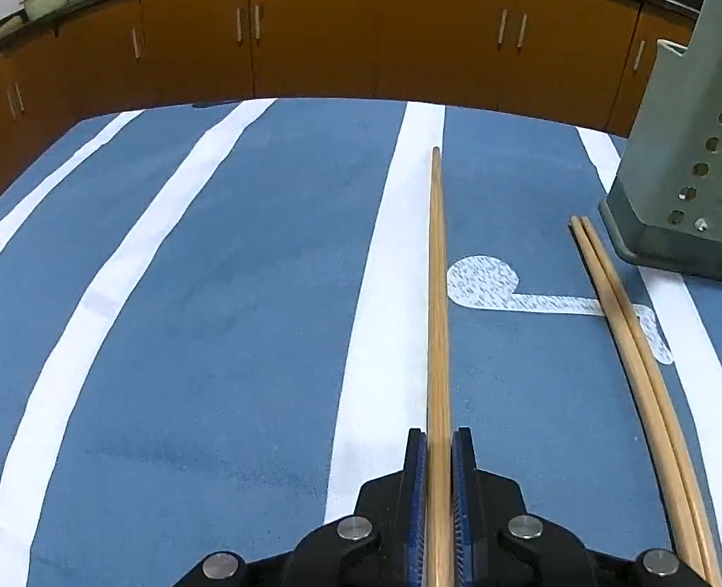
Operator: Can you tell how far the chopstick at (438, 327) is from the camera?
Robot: 0.154 m
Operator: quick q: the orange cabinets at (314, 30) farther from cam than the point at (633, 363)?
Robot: yes
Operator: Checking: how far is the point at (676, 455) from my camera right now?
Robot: 0.111 m
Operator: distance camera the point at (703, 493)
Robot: 0.103 m
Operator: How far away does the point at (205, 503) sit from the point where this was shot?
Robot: 0.114 m
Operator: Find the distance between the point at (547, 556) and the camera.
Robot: 0.059 m
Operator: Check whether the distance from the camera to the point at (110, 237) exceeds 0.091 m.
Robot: yes
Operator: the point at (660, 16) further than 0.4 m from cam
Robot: yes
